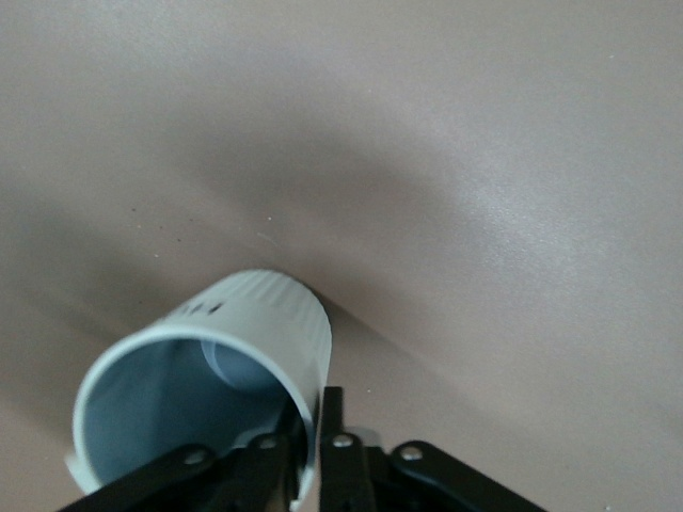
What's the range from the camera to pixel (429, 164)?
20.1cm.
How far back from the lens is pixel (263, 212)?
21.7cm.
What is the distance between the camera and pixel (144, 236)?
22.8cm.
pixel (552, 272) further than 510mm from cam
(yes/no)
No.
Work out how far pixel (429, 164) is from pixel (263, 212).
8.8cm.
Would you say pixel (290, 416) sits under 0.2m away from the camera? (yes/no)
Yes.
